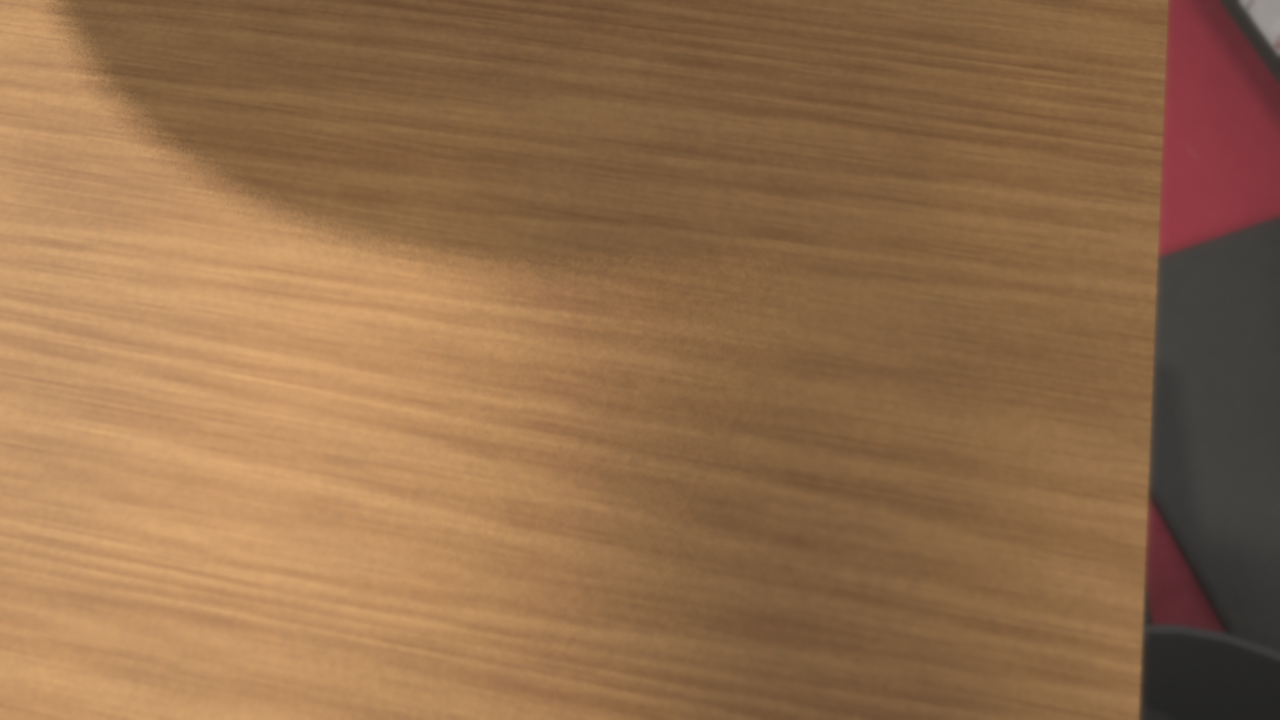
The camera is separated from the spot at (231, 577) by 12.4 cm.
The spot at (133, 525) is at a depth of 12.7 cm.
The vector from the spot at (1132, 369) to the spot at (231, 577) has a length of 9.3 cm.
In camera coordinates, the spot at (1132, 369) has a depth of 12.9 cm.
In the real scene, the spot at (1210, 293) and the spot at (1210, 418) are separated by 7.2 cm, point to point.
The spot at (1210, 418) has a depth from the camera of 62.4 cm.
The spot at (1210, 293) lies at roughly 65.3 cm from the camera.
